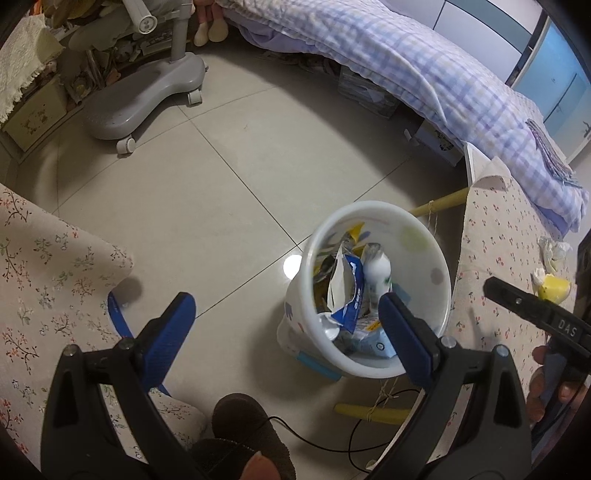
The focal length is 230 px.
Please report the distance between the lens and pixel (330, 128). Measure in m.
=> 0.731 m.
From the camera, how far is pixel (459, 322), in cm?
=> 19.2 cm.
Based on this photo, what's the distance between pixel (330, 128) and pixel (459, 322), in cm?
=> 71.8 cm.
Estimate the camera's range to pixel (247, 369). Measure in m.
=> 0.409 m.
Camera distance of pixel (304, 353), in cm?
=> 32.5 cm.
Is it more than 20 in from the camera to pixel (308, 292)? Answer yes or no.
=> No.
